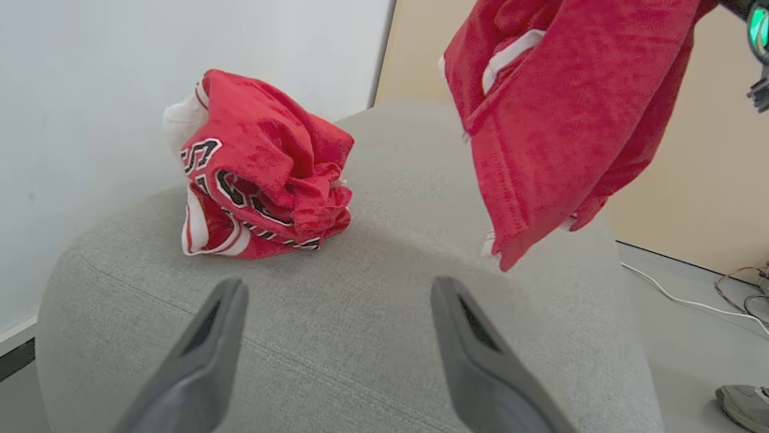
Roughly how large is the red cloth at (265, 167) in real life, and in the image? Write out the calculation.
Physical span ≈ 15.3 cm
Edges: (264, 256), (267, 84)
Span in pixels = √((267 - 264)² + (256 - 84)²) = 172 px
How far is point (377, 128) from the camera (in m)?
0.74
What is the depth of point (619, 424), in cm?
31.8
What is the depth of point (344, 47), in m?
1.26
